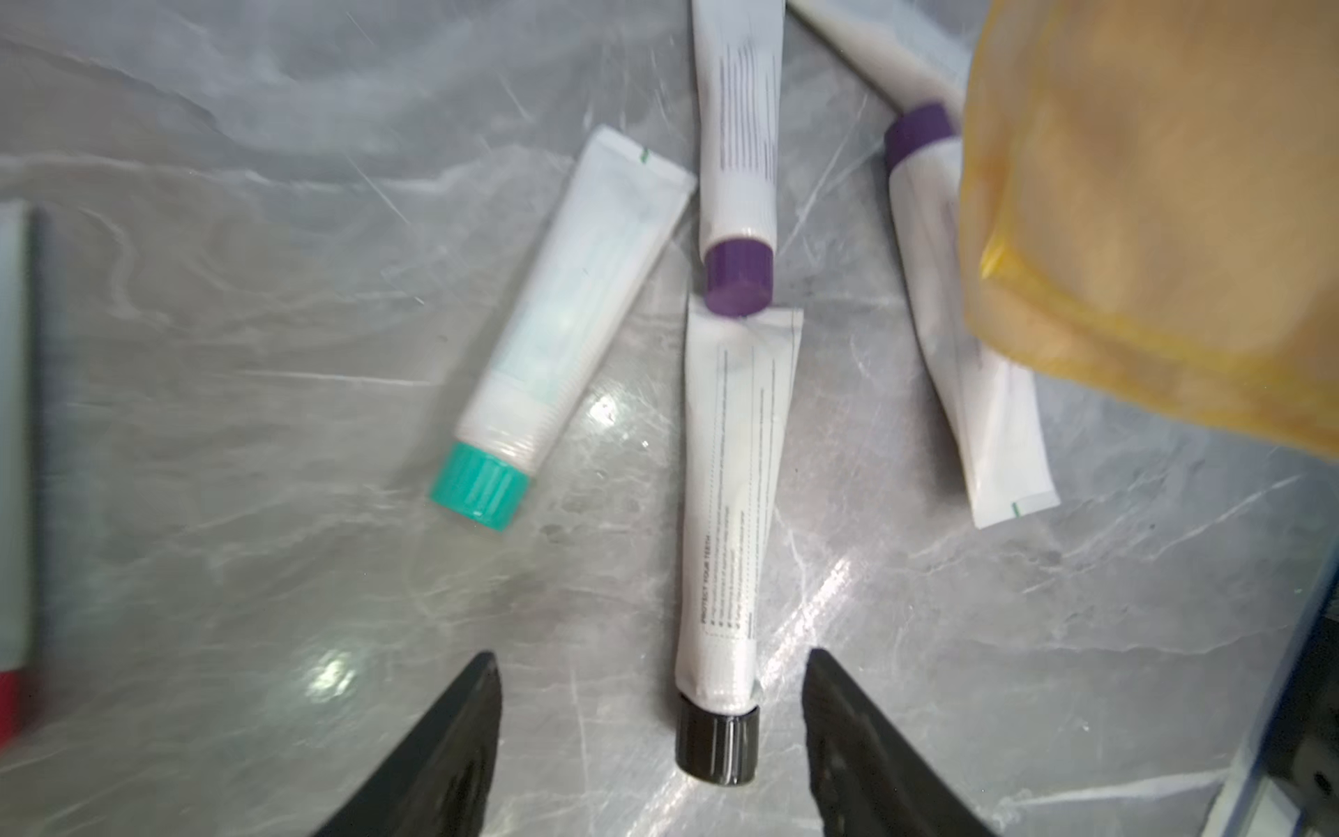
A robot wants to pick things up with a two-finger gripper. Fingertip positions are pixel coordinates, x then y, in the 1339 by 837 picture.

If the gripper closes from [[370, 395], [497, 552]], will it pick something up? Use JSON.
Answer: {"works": false, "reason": "slips"}

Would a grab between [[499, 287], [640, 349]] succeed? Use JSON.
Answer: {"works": true}

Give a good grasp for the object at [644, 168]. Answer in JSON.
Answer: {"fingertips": [[499, 277], [642, 349]]}

